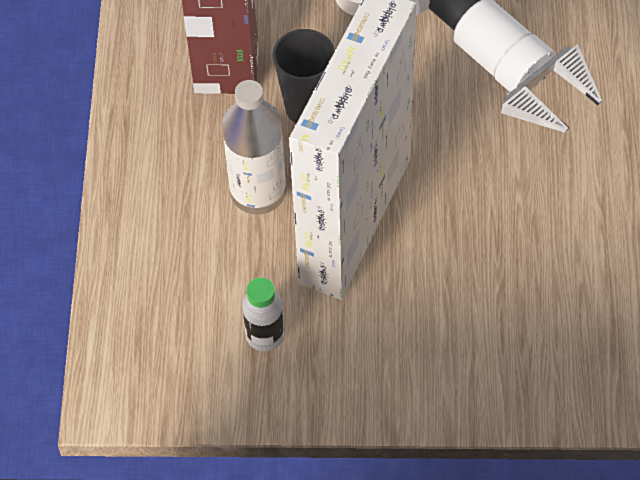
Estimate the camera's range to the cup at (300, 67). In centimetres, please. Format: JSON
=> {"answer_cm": 219}
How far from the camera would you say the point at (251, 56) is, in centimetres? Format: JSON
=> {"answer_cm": 216}
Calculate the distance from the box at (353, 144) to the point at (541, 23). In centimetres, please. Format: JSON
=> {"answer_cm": 50}
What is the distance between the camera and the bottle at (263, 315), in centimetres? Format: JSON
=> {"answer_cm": 198}
